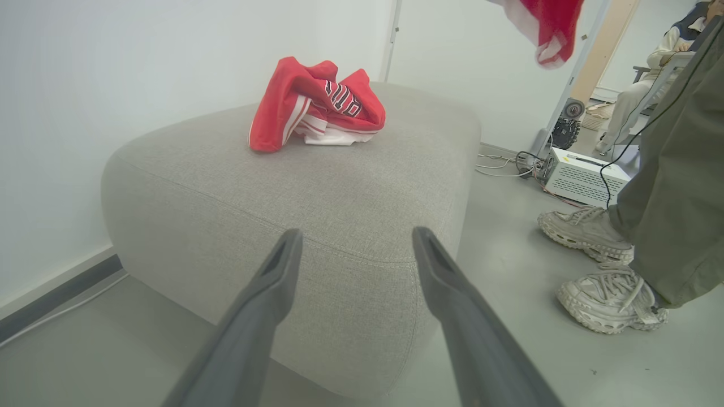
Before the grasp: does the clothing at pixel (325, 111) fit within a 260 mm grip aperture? yes
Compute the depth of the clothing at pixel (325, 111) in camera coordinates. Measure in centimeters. 41.6 cm
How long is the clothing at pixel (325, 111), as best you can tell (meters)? 0.179 m
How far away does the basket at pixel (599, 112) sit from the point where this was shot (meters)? 2.108 m
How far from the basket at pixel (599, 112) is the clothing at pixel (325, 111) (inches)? 104.0 in
